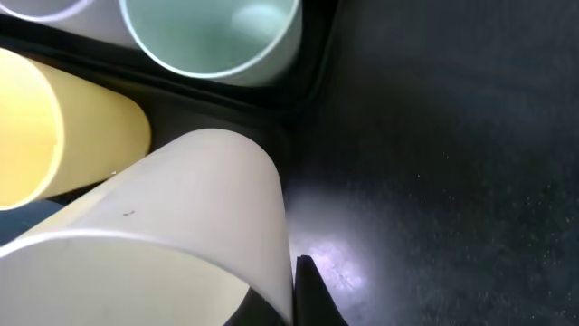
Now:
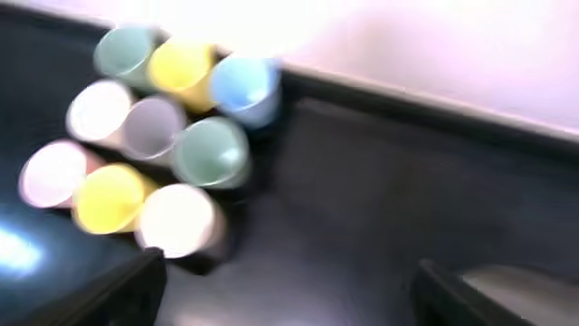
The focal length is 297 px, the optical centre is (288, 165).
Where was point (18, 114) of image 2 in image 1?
out of view
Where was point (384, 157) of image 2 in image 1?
out of view
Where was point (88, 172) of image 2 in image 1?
out of view
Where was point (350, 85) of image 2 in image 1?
out of view
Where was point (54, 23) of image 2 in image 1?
out of view
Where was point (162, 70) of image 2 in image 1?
out of view
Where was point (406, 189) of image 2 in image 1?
out of view
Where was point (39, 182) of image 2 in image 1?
out of view
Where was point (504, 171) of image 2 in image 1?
out of view
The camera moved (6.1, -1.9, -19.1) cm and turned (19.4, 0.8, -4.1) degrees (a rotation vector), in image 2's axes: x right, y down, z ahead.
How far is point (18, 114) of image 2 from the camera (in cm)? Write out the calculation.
Match in image 1: out of view, so can't triangulate
Depth ≈ 47.6 cm
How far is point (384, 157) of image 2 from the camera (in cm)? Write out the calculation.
Match in image 1: out of view, so can't triangulate
Depth ≈ 37.9 cm
